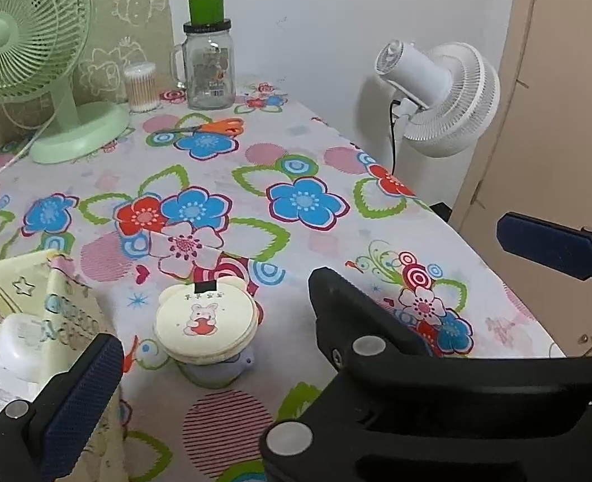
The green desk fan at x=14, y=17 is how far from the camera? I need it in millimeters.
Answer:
Close to 210 mm.
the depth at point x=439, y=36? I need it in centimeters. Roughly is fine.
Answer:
77 cm.
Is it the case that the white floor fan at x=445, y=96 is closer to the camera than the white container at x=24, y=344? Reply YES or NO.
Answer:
NO
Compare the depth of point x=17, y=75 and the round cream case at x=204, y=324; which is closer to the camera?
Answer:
Going with the round cream case at x=204, y=324.
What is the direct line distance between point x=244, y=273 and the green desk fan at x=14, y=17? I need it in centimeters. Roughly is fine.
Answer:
About 37 cm apart.
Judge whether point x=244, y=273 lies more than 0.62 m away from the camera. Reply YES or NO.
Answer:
NO
